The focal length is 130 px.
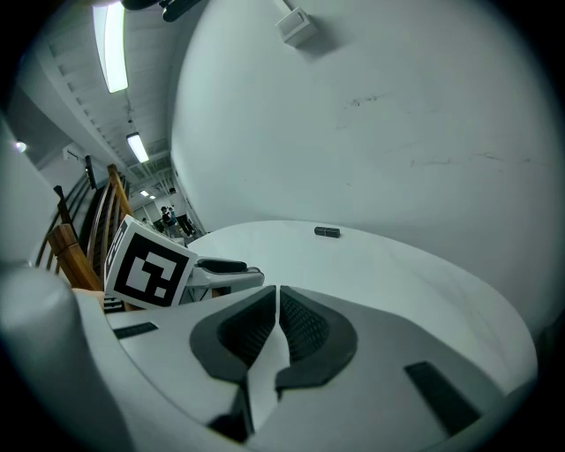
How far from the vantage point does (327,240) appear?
359 mm

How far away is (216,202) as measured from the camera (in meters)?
1.21

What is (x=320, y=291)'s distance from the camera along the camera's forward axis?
0.23m

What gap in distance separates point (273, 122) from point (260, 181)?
0.26 meters

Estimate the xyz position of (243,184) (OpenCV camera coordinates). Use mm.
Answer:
(-210, -216, 714)

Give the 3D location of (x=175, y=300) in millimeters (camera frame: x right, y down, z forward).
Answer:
(-91, 66, 88)

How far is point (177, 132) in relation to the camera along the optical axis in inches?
53.61

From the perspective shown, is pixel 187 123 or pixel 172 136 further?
pixel 172 136

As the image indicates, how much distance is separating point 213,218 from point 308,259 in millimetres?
1606

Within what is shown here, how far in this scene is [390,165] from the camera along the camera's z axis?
23.5 centimetres

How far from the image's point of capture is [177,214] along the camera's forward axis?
3372mm

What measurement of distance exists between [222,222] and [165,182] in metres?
3.79

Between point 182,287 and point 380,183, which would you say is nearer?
point 182,287

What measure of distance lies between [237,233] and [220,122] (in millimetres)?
617

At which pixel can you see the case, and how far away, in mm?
[327, 232], 366 mm

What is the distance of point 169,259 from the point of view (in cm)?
9.1

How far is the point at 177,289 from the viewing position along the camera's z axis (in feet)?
0.30
